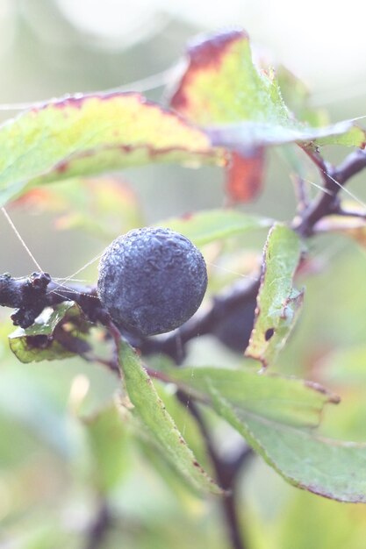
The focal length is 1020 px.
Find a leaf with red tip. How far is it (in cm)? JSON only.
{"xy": [276, 295], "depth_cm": 11.1}
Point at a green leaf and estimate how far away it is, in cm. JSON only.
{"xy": [256, 393], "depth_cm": 12.8}
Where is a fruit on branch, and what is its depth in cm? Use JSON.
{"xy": [151, 281], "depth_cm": 10.5}
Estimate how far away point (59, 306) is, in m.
0.11
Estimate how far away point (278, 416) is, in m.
0.13
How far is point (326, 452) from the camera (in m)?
0.12
